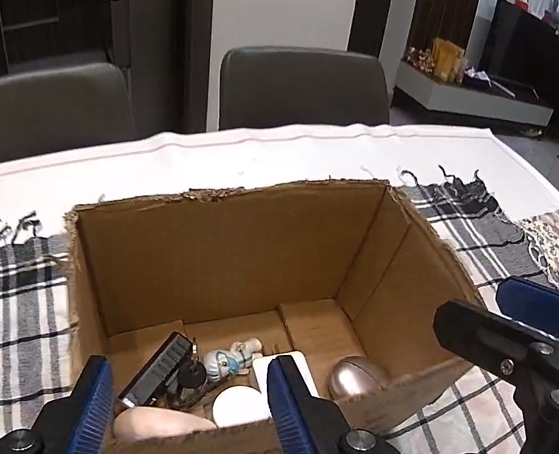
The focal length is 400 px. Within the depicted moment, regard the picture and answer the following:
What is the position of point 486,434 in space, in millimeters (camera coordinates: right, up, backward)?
(216, -189, -315)

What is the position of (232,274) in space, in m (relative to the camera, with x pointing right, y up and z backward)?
(-0.037, -0.037, -0.308)

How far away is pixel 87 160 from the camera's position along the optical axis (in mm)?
511

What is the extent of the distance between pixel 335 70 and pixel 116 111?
42.2 cm

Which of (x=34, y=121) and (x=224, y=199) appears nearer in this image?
(x=224, y=199)

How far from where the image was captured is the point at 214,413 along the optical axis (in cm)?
24.7

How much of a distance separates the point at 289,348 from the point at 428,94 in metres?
2.578

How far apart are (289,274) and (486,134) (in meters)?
0.808

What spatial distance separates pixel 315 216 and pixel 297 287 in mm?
85

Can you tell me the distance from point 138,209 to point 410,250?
194 millimetres

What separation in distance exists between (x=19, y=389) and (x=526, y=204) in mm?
838

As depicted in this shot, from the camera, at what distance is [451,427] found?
316mm

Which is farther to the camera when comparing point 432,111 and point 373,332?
point 432,111

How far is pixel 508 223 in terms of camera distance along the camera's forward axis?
591 mm

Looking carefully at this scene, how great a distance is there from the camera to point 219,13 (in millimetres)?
1251

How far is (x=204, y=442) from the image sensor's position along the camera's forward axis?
0.147m

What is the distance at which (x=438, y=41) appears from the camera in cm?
241.5

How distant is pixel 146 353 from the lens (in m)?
0.302

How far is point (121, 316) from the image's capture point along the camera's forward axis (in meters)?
0.295

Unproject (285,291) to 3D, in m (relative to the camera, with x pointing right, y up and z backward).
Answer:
(0.006, -0.057, -0.353)

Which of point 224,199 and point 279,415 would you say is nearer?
point 279,415

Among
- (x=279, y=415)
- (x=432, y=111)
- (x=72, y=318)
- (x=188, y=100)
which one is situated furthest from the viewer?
(x=432, y=111)

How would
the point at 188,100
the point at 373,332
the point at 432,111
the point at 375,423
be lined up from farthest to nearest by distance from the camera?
the point at 432,111, the point at 188,100, the point at 373,332, the point at 375,423
